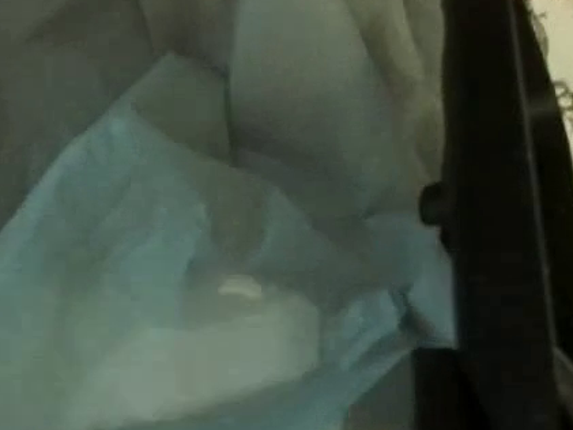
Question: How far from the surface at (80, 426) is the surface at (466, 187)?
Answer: 8.6 centimetres.

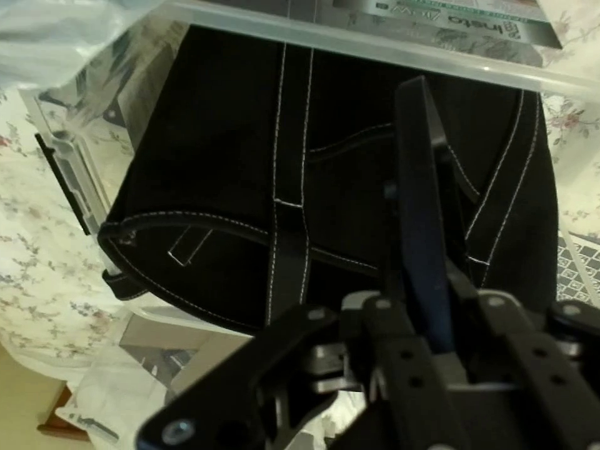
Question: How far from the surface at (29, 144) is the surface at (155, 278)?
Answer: 42.1 centimetres.

